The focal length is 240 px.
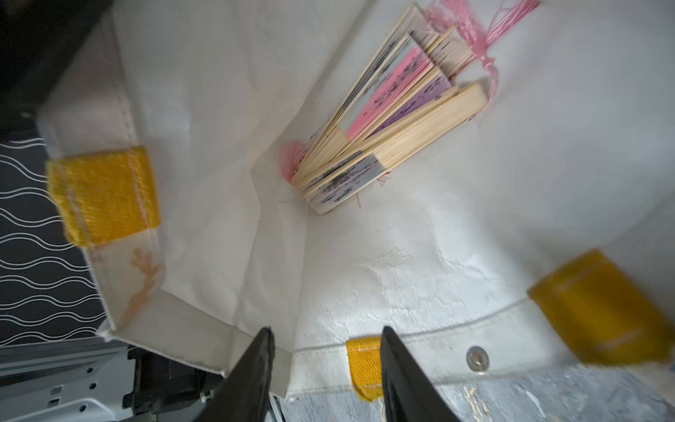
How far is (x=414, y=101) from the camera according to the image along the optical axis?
0.227 meters

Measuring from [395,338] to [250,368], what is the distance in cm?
4.9

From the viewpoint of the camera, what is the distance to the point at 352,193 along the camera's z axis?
0.930 feet

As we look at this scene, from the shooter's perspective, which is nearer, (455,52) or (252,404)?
(252,404)

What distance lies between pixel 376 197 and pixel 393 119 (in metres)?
0.076

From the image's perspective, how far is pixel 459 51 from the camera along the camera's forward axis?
8.04 inches

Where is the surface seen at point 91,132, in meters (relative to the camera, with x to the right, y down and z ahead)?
(-0.096, -0.028, 0.088)

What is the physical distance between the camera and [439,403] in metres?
0.062

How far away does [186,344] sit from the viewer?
0.146m

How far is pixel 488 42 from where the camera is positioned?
19.6 centimetres

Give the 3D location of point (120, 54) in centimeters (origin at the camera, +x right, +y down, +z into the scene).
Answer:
(-8.0, -5.4, 8.3)

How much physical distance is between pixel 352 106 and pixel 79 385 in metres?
0.406

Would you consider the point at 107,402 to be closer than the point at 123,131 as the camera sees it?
No

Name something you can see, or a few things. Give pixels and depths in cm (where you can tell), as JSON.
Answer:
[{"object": "folding fans", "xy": [387, 120], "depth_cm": 24.2}, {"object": "tote bag", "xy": [218, 108]}]

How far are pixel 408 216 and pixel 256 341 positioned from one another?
0.175 m

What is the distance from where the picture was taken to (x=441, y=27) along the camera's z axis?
0.201 m

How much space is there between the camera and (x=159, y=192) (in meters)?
0.124

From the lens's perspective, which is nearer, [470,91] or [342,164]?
[470,91]
